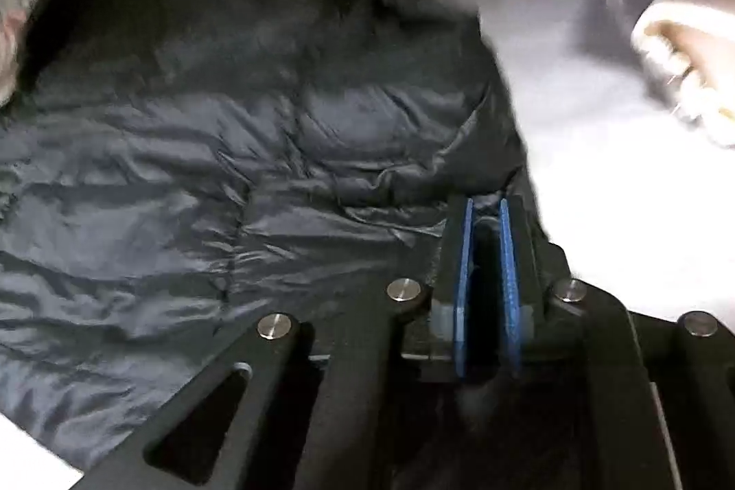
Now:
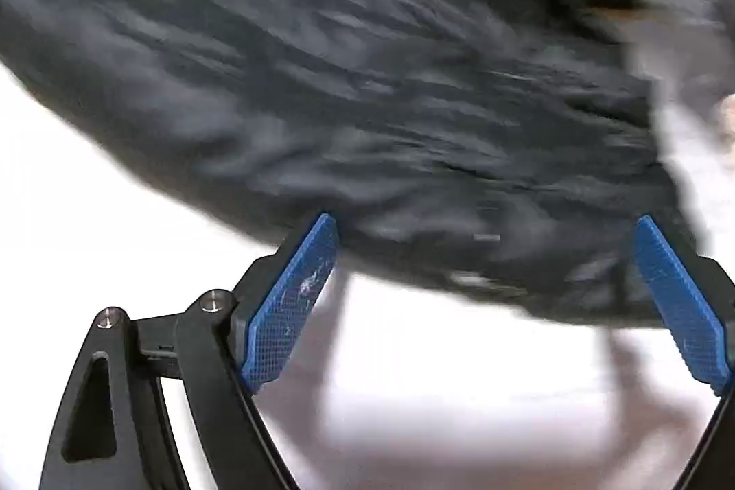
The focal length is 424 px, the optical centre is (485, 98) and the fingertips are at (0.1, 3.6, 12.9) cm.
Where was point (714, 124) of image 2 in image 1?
[641, 70]
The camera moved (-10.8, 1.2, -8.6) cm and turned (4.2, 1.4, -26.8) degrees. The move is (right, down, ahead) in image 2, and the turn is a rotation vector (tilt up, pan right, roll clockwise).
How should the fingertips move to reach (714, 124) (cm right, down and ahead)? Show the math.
In image 1: (641, 70)
Lens distortion: too large to triangulate
Depth ≈ 29.4 cm
Right of the camera ≈ 17.7 cm
Down from the camera ≈ 2.0 cm
From the fingertips = (right, down, depth) − fingertips = (17.7, 2.0, 29.4) − (0.1, 3.6, 12.9) = (17.6, -1.6, 16.5) cm
If I closed now, would that point be between the fingertips? no
